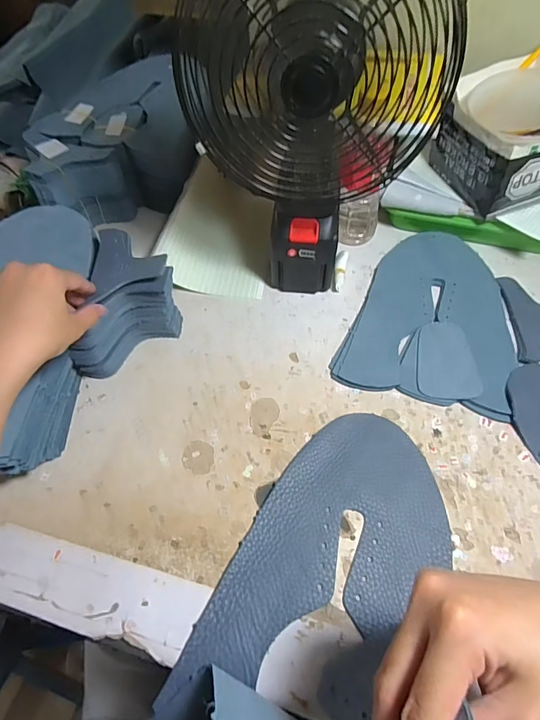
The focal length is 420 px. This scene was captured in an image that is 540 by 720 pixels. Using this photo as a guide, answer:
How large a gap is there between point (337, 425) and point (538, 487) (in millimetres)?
192

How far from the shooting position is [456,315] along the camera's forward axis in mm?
488

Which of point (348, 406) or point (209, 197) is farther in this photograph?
point (209, 197)

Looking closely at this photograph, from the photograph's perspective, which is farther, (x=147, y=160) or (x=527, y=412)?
(x=147, y=160)

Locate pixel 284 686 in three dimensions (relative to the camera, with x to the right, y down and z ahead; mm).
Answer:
(11, 243, 310)

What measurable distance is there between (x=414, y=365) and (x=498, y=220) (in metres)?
0.227

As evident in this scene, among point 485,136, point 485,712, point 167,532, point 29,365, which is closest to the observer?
point 485,712

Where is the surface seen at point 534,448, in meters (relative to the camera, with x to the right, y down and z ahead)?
(0.256, 0.086, 0.403)

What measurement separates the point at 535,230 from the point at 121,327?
488mm

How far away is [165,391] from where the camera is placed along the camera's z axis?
450 mm

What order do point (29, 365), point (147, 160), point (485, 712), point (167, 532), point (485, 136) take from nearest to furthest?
point (485, 712) → point (29, 365) → point (167, 532) → point (485, 136) → point (147, 160)

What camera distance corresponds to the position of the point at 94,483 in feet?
1.297

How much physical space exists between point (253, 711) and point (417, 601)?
0.487 ft

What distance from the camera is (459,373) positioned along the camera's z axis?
1.448ft

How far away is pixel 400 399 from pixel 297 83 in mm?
302

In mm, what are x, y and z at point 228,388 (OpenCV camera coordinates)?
(-45, 30, 449)

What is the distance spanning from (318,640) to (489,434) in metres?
0.250

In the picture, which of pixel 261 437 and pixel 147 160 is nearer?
pixel 261 437

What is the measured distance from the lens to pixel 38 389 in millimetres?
372

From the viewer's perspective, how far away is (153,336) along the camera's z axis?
1.570ft

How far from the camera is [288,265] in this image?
18.78 inches

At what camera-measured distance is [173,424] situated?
0.429 meters

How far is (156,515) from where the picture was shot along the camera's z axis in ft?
1.240
